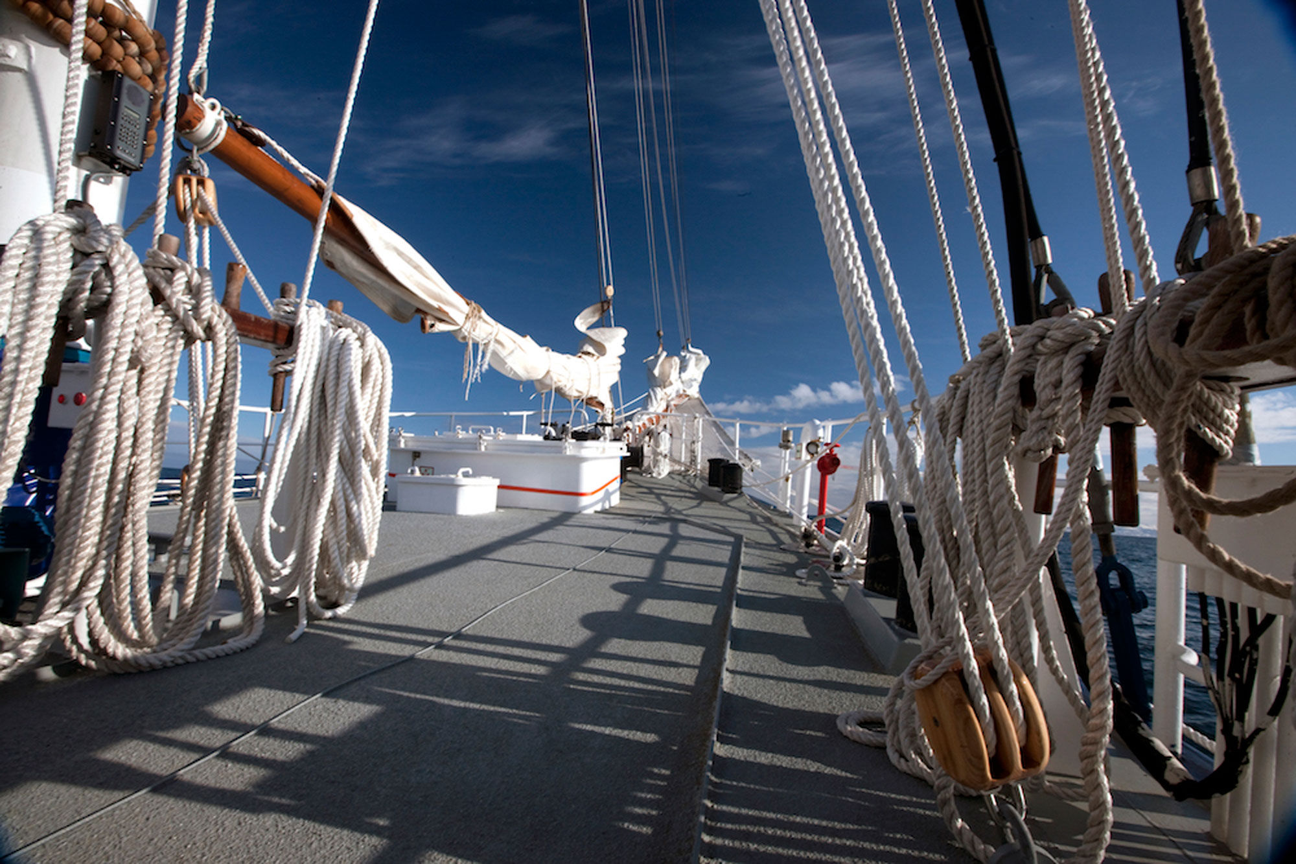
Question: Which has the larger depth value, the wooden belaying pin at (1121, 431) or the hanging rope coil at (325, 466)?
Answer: the hanging rope coil

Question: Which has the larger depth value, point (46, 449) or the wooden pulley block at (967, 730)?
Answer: point (46, 449)

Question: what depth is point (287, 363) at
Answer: 1.79 m

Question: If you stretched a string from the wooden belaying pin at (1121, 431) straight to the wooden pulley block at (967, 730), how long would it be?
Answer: 0.59 m

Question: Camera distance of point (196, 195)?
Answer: 1.75 m

